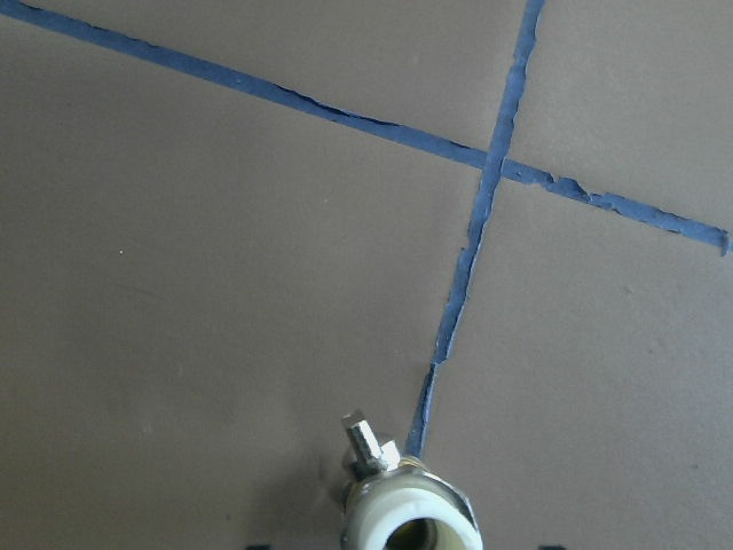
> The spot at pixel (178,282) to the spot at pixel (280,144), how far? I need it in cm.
8.4 centimetres
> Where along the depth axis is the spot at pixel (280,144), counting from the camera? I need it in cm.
26.7 centimetres
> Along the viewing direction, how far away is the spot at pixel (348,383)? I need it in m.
0.246 metres
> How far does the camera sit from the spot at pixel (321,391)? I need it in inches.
9.6 inches
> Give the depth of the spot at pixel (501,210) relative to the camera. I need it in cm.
26.9 centimetres
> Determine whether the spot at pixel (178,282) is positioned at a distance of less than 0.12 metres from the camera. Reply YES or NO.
NO
